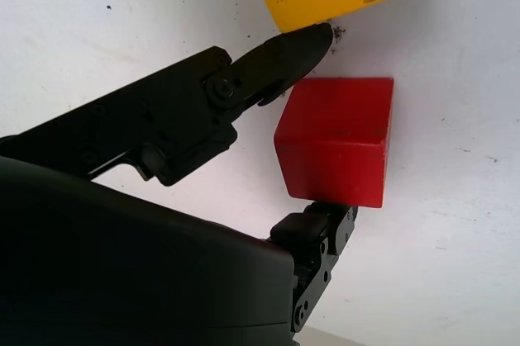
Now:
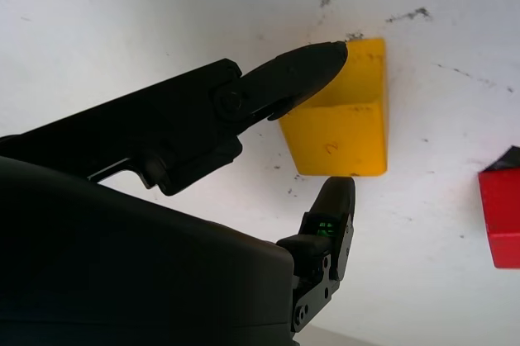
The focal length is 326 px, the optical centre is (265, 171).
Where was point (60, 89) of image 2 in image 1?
[20, 24]
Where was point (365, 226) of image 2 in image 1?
[421, 183]
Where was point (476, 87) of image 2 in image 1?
out of view
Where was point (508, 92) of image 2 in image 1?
out of view
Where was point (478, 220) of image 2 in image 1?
out of view
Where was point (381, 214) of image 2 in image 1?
[443, 156]
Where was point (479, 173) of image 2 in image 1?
out of view
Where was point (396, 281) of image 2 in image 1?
[476, 275]
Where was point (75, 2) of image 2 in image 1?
out of view
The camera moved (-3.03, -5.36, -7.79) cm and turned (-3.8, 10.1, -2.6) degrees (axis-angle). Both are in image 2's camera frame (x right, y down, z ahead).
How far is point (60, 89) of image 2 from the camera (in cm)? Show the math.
Match in image 1: (20, 24)
Lens distortion: small
Corrected for the turn = (20, 24) rotated by (3.8, -10.1, 2.6) degrees = (-88, -47)
Parallax in x = -88 - 60 = -148 px
Pixels from centre = -88 - 265 = -353 px
Depth = (focal length × move right - pixels from centre × move ahead) / parallax = (326 × (-3.03) - (-353) × (-7.79)) / (-148) = (-987.78 - 2749.87) / (-148) = -3737.65 / (-148) = 25.3 cm
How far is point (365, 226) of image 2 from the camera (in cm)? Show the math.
Match in image 1: (421, 183)
Lens distortion: small
Corrected for the turn = (421, 183) rotated by (3.8, -10.1, 2.6) degrees = (355, 167)
Parallax in y = 167 - 226 = -59 px
Pixels from centre = 167 - 171 = -4 px
Depth = (focal length × move down - pixels from centre × move ahead) / parallax = (326 × (-5.36) - (-4) × (-7.79)) / (-59) = (-1747.36 - 31.16) / (-59) = -1778.52 / (-59) = 30.1 cm
